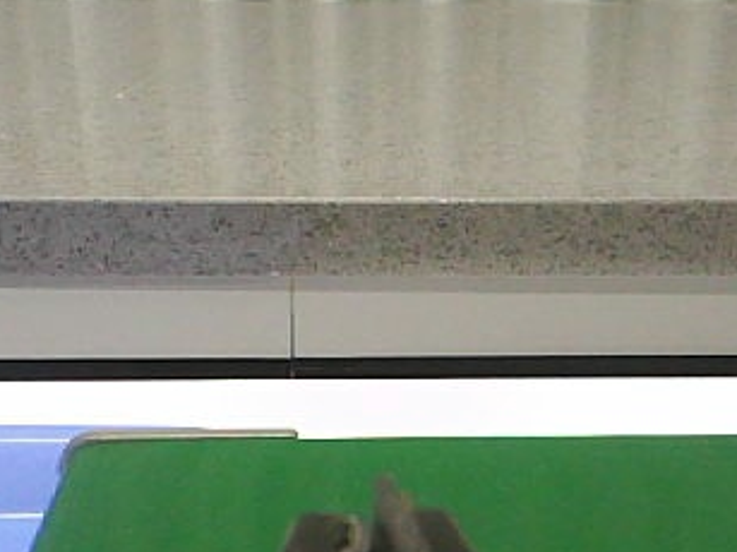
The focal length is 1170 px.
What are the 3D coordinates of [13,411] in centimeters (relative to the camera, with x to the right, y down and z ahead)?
(-17.0, 6.5, 56.3)

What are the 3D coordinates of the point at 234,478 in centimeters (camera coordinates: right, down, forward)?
(-4.3, 6.5, 37.6)

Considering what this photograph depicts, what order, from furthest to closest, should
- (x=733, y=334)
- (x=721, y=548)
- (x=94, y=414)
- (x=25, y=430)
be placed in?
(x=733, y=334)
(x=94, y=414)
(x=25, y=430)
(x=721, y=548)

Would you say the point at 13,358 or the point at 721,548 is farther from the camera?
the point at 13,358

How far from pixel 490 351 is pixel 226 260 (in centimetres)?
14.2

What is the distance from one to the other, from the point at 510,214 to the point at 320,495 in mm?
237

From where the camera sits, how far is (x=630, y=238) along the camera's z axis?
0.573m

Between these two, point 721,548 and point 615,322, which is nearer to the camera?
point 721,548

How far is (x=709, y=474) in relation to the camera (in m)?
0.378

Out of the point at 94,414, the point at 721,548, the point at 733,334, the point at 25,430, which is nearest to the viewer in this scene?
the point at 721,548

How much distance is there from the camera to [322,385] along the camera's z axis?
1.917ft

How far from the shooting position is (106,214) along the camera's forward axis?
0.562 metres

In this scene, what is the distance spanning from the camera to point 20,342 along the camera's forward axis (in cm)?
59.4

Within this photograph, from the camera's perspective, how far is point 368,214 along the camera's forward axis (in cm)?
56.4

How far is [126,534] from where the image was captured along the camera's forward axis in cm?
34.8

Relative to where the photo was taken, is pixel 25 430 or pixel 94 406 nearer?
pixel 25 430

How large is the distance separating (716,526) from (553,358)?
0.254 meters

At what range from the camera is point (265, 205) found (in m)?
0.562

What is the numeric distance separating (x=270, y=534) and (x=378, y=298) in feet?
0.820

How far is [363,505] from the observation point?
1.189ft

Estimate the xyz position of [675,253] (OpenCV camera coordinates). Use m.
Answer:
(0.150, -0.011, 0.577)

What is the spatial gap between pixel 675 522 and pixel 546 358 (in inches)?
9.90

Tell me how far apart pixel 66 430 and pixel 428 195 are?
20.4 centimetres
